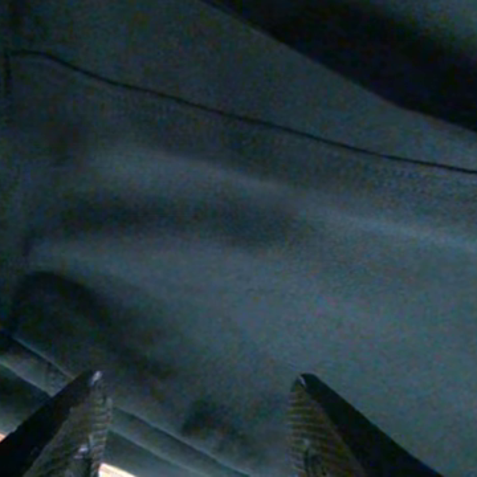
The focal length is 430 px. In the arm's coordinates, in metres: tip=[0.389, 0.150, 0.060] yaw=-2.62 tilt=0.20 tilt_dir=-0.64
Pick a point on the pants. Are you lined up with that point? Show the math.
Pants: pixel (239, 225)
Going straight down, the gripper lands at: (211, 286)
Gap right in the picture ~ 0.009 m
Gap up in the picture ~ 0.024 m
Picture right, in the arm's axes = (cos(yaw), sin(yaw)) = (cos(-2.62), sin(-2.62)) = (-0.867, -0.498)
Picture up, in the arm's axes = (-sin(yaw), cos(yaw)) = (0.498, -0.867)
Move = gap right * picture right + gap up * picture up = 0.009 * (-0.867, -0.498) + 0.024 * (0.498, -0.867) = (0.004, -0.025) m
New position = tip + move = (0.389, 0.150) + (0.004, -0.025) = (0.393, 0.125) m
Length of the move = sqrt(0.004**2 + (-0.025)**2) = 0.025 m
Lined up (within 0.02 m)? 0.025 >= 0.02, so no
